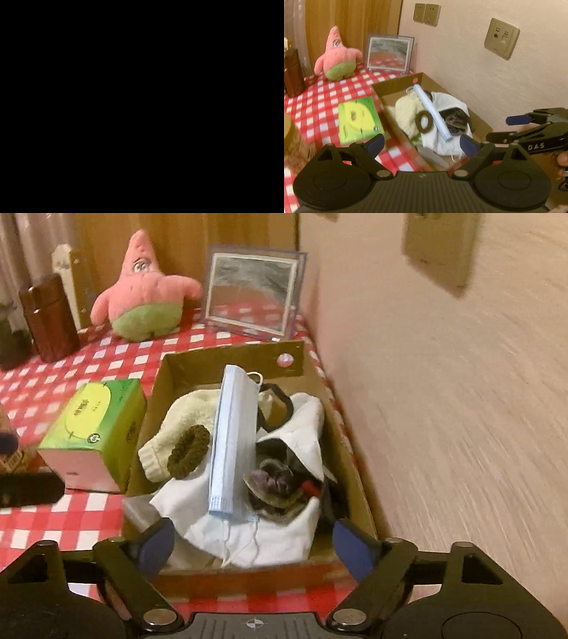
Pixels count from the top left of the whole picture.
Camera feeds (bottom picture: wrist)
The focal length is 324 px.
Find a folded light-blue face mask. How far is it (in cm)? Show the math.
Position in the image: (234, 442)
Edge pixels: (212, 442), (255, 445)
Size in pixels = √((255 − 212)² + (445 − 442)²) = 43 px
Actual size ≈ 4.5 cm
Distance from the camera = focal length × actual size / size in pixels = 324 × 4.5 / 43 = 33.9 cm
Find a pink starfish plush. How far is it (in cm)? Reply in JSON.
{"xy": [145, 290], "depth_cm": 57.2}
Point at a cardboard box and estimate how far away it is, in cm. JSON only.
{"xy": [212, 361], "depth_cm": 48.4}
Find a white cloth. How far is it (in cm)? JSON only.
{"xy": [285, 537], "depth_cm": 27.6}
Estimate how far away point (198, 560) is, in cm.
28.8
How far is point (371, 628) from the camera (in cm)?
5.8
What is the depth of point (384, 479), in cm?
31.5
